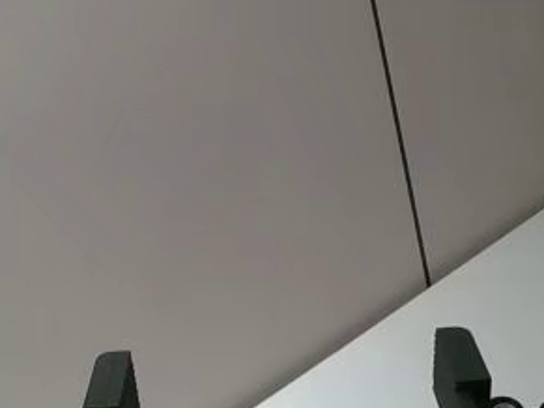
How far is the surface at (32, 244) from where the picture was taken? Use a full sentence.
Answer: Relative to the camera, the surface at (32, 244) sits at a depth of 421 mm.
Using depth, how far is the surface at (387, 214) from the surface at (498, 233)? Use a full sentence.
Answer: The straight-line distance between the surface at (387, 214) and the surface at (498, 233) is 141 mm.
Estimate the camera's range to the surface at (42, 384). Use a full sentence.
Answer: The estimated depth of the surface at (42, 384) from the camera is 448 mm.
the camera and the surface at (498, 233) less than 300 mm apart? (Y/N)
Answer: N
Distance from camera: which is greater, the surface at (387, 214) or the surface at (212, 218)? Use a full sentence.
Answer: Comparing the surface at (212, 218) and the surface at (387, 214), the more distant object is the surface at (387, 214).
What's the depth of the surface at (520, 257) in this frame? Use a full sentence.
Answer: The depth of the surface at (520, 257) is 628 mm.
